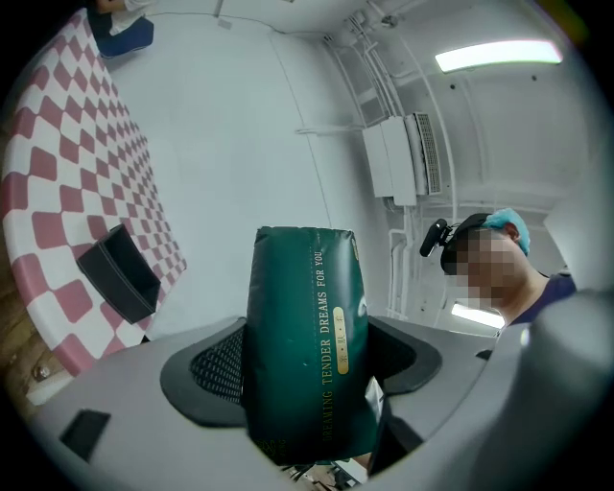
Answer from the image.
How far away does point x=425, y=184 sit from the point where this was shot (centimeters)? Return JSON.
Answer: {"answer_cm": 120.6}
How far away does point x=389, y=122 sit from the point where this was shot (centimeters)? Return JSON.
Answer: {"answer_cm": 114.0}
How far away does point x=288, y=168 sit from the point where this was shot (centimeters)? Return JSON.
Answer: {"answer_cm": 122.1}
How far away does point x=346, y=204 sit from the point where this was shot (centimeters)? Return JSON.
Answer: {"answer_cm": 169.0}
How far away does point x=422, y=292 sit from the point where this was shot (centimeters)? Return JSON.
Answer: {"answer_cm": 236.4}
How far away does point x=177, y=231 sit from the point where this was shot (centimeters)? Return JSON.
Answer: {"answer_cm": 81.9}
